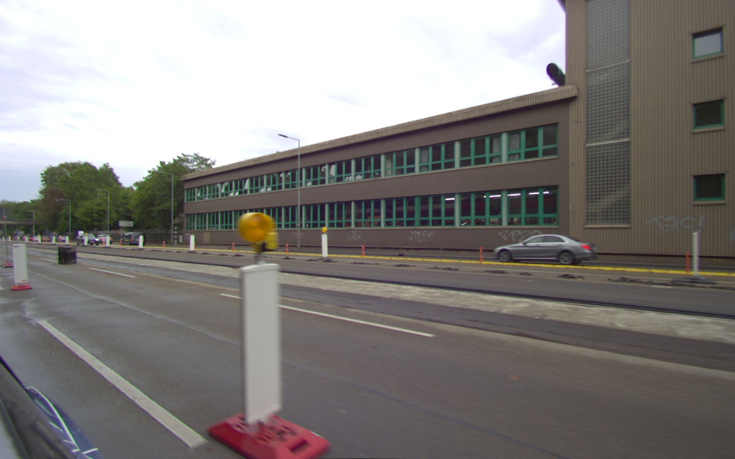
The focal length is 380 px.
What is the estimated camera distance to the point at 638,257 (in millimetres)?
20934

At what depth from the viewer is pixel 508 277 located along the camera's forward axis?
1096 centimetres

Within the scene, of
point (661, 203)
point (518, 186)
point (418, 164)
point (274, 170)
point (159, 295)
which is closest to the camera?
point (159, 295)

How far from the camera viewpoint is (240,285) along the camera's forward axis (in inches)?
460

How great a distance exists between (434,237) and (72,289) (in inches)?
929

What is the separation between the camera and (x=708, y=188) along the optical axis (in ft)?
78.9

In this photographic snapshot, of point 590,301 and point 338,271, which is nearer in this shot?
point 590,301

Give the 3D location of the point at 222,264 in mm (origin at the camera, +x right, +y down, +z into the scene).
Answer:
(-6682, 1706, 18312)

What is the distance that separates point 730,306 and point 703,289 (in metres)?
1.63

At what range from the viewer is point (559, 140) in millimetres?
29556

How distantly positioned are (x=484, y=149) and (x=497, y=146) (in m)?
0.87

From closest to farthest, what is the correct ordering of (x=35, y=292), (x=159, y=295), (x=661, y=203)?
(x=159, y=295)
(x=35, y=292)
(x=661, y=203)

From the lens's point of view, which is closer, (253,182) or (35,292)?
(35,292)

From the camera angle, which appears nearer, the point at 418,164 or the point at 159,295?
the point at 159,295

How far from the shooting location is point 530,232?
25.2 metres

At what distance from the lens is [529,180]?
25202 mm

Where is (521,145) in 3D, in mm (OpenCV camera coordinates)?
(10742, -5419, 25723)

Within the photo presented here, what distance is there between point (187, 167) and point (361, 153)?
3895 cm

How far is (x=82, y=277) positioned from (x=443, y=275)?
43.6 feet

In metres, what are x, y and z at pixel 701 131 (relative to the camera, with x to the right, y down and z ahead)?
(17.37, -4.84, 19.54)

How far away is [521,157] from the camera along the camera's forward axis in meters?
25.7

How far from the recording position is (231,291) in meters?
10.2

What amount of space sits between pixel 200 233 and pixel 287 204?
21.0 meters
